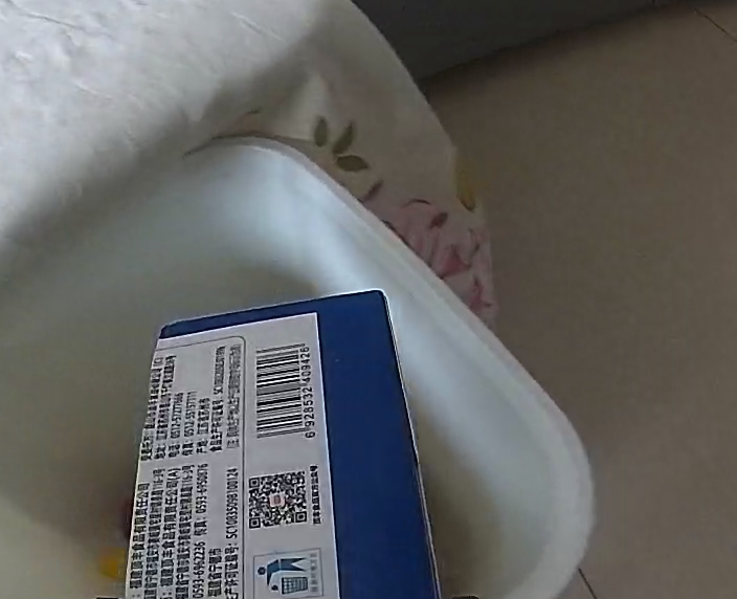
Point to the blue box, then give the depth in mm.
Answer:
(286, 507), 112 mm

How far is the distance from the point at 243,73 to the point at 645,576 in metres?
0.413

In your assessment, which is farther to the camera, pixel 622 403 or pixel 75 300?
pixel 622 403

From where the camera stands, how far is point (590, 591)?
15.91 inches

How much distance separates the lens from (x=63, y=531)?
327 millimetres

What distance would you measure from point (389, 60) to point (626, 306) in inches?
13.12

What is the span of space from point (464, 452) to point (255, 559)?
0.528 ft

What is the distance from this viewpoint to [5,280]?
19.8cm

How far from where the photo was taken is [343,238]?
25.4 cm

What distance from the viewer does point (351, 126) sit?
26.5cm

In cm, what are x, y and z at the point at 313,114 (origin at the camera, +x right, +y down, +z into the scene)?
(-2.0, -7.5, 25.1)

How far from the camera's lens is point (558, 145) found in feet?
1.941

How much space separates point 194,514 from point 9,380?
0.194 meters

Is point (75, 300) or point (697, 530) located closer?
point (75, 300)

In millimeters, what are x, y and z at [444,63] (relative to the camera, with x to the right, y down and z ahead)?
(74, -223, 574)

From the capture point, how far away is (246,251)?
30.6 centimetres

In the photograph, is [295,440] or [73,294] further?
[73,294]

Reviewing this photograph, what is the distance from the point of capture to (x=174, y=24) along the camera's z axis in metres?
0.239
